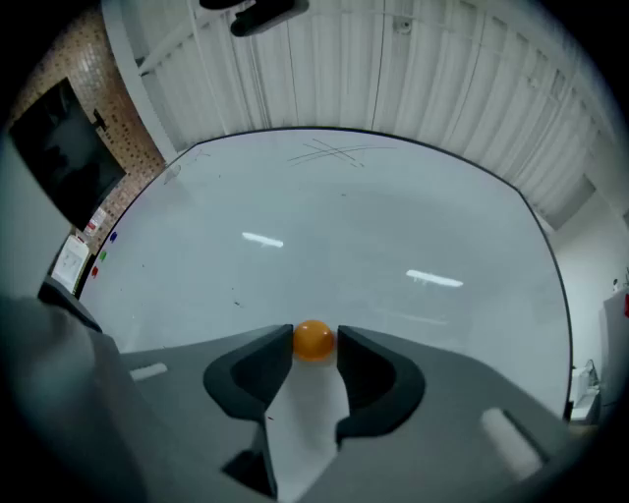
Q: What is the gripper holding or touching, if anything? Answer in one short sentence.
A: The gripper is holding a small orange ball between its fingers.
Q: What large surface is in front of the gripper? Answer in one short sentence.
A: A large whiteboard with a dark border is in front of the gripper.
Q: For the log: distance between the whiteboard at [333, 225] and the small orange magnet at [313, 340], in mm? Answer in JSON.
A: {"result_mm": 114}
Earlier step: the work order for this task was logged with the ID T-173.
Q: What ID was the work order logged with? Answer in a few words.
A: T-173
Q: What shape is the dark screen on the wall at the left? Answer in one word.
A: Rectangular
